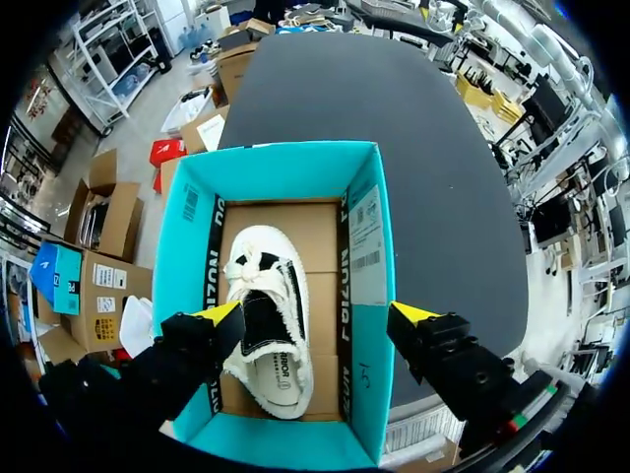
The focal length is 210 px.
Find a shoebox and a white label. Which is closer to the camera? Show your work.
Shoebox: at (318, 191), depth ~ 28.6 cm
White label: at (368, 276), depth ~ 19.2 cm
Compare the depths: 19.2 < 28.6
Closer: white label
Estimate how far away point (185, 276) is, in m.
0.20
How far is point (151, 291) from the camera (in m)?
0.98
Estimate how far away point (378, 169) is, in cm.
18.7
